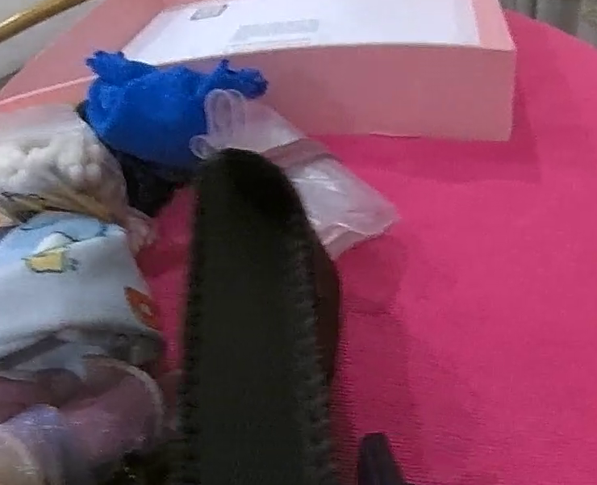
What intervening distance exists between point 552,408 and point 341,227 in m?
0.088

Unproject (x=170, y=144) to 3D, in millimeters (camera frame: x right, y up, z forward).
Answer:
(-48, 39, 185)

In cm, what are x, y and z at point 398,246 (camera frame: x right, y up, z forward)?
(3.5, -0.1, 17.3)

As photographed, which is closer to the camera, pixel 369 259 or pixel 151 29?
pixel 369 259

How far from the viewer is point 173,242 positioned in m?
0.195

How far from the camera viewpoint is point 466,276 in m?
0.159

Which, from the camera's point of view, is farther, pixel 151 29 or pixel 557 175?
pixel 151 29

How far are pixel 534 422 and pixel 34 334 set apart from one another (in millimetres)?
135

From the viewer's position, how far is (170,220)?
0.669 ft

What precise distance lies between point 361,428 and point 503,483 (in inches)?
1.67

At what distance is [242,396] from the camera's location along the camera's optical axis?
0.080 m

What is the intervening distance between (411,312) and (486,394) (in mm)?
36

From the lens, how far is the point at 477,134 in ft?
0.684

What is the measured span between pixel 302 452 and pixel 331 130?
0.176 m

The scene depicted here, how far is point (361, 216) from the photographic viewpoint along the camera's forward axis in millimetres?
170

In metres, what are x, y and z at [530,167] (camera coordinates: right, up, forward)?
(0.096, 0.034, 0.192)

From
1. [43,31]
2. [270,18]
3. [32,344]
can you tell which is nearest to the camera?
[32,344]

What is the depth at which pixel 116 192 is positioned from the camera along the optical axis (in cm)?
18.2

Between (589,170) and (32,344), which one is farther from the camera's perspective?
(589,170)

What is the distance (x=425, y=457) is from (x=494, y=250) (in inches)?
3.08

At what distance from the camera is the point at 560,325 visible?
141 millimetres

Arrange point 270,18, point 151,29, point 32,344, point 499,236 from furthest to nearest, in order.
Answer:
point 151,29
point 270,18
point 499,236
point 32,344

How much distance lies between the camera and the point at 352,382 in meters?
0.140
